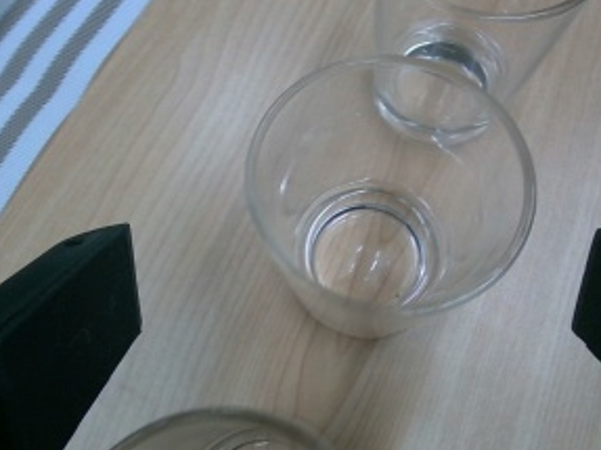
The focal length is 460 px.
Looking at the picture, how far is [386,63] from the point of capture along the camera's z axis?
5.07 inches

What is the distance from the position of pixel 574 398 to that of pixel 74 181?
0.769 feet

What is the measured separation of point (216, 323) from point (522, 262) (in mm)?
131

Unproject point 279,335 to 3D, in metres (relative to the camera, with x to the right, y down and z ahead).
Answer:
(-0.009, 0.046, 0.187)

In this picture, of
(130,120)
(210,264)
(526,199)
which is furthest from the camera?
(130,120)

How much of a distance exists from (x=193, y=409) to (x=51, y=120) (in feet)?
0.513

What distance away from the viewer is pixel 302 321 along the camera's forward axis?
0.188 m

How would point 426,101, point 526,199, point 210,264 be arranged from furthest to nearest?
point 210,264
point 426,101
point 526,199

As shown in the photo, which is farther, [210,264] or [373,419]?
[210,264]

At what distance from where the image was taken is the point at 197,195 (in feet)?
0.688

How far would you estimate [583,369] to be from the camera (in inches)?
6.86

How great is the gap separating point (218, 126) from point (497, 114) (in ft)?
0.450

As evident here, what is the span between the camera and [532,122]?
0.211m

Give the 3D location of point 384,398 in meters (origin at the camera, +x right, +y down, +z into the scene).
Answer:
(0.033, 0.068, 0.176)

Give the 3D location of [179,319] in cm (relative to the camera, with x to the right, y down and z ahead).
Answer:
(-5.1, 4.0, 19.2)

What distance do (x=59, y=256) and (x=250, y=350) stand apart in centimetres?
12.1

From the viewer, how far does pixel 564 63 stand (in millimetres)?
220

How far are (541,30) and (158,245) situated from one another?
0.167m

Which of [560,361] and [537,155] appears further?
[537,155]

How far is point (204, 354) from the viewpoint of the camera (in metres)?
0.186

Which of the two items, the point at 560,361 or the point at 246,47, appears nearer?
the point at 560,361

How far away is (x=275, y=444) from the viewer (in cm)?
17.1

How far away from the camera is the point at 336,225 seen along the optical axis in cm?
19.9
